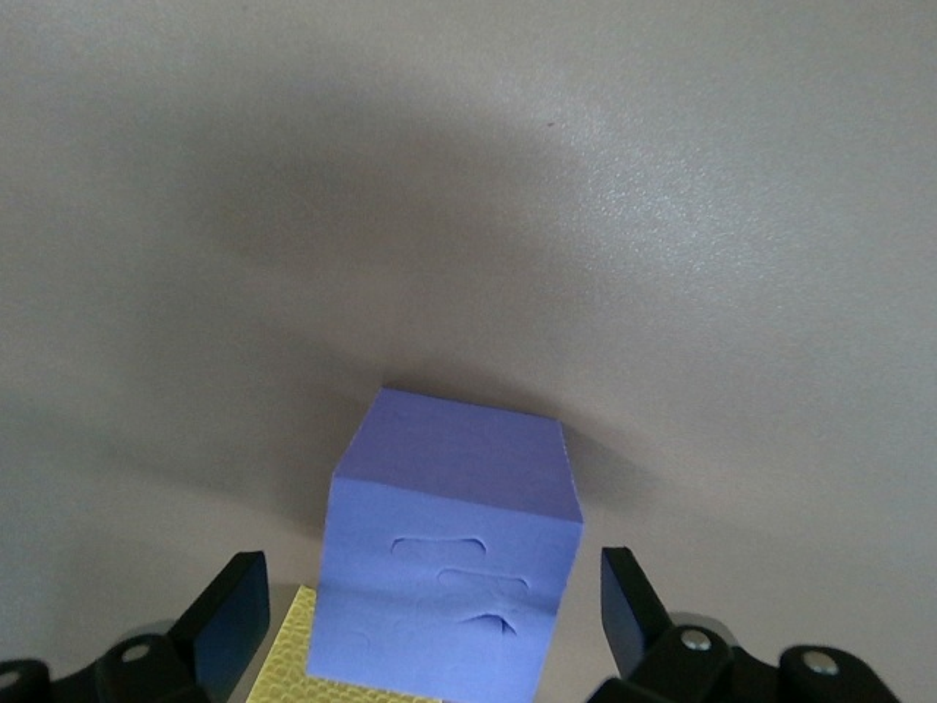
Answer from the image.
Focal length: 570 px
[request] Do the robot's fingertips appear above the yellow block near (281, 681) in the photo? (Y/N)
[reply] Y.
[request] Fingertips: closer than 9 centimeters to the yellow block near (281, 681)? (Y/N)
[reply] Y
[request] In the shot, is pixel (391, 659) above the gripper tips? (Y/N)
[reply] N.
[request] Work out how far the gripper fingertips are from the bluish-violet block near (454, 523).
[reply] Distance is 39 millimeters.
